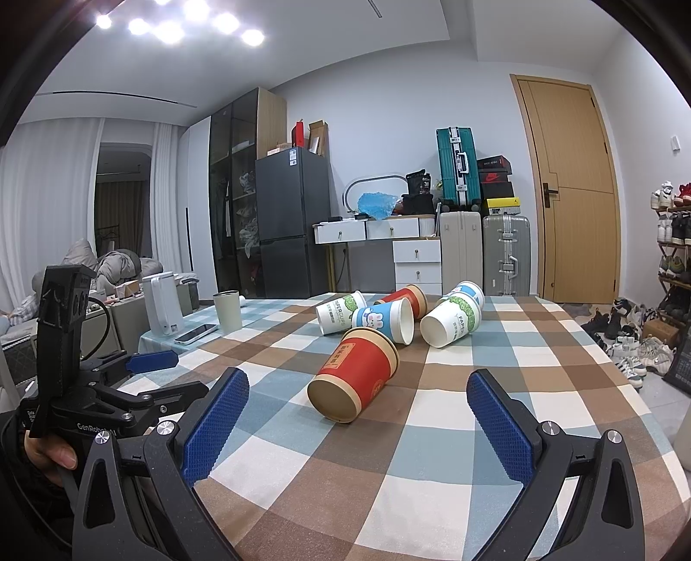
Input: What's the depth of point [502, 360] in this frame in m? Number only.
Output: 0.32
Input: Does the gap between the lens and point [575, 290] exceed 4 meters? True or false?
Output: false
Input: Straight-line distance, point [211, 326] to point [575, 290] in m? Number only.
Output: 2.76
